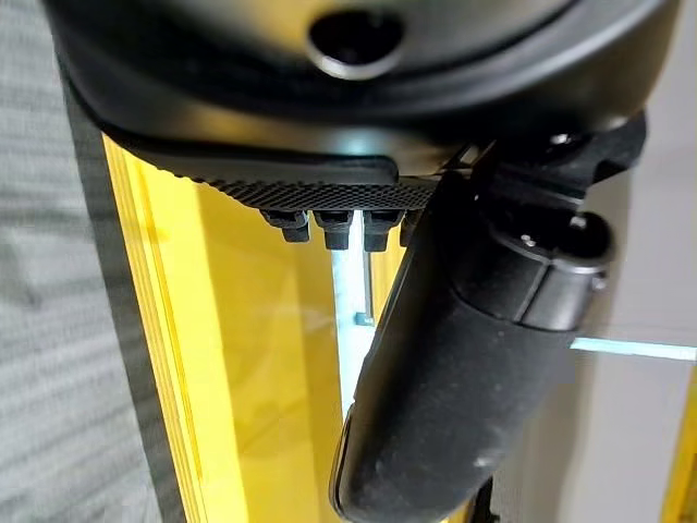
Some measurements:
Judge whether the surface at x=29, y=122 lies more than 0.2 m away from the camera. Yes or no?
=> Yes
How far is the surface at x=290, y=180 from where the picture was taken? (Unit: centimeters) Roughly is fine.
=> Close to 7 cm.
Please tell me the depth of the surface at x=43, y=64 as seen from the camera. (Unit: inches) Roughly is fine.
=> Estimated at 18 in.
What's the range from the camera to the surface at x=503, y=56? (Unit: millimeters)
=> The surface at x=503, y=56 sits about 45 mm away.
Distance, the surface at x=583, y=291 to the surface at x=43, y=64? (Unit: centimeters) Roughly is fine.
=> It comes to 71 cm.
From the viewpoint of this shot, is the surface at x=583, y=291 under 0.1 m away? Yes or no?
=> Yes
